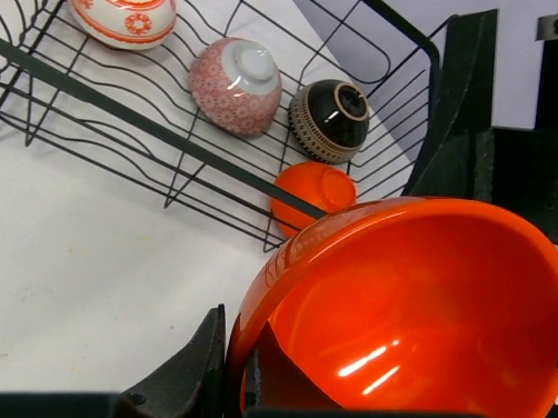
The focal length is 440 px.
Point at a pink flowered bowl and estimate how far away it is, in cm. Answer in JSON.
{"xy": [235, 78], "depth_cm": 47.1}
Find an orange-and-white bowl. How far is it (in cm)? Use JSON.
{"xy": [131, 25], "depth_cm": 43.7}
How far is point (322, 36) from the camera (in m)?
0.67
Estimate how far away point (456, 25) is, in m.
0.19
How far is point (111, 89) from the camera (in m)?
0.47
